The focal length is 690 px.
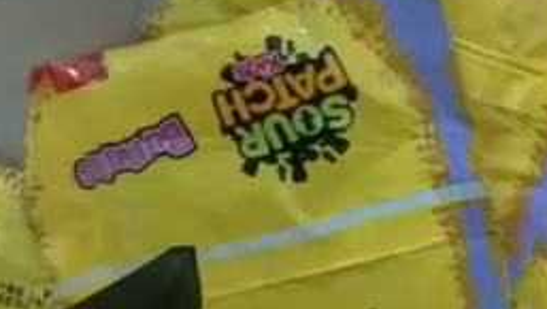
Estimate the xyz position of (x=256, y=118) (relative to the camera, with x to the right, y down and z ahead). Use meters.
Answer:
(-0.003, -0.006, 0.121)

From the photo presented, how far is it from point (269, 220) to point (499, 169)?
4.3 cm

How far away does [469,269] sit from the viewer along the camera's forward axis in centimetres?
12.5

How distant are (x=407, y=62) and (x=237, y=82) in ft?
0.098

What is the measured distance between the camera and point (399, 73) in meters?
0.120

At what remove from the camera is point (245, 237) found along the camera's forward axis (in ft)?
0.415

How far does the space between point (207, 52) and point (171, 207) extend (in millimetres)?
29

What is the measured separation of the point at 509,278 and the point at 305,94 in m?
0.052

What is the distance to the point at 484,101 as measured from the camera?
0.120 meters

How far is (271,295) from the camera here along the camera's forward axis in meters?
0.128

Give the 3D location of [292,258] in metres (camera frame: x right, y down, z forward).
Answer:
(0.004, 0.019, 0.126)

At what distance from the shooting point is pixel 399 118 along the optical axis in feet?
0.395

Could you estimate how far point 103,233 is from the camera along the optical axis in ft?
0.425

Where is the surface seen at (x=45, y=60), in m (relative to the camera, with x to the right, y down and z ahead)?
(-0.042, -0.017, 0.132)

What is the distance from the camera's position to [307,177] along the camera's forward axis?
123 millimetres

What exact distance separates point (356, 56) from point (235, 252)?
4.2 cm

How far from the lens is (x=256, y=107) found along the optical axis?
121 mm
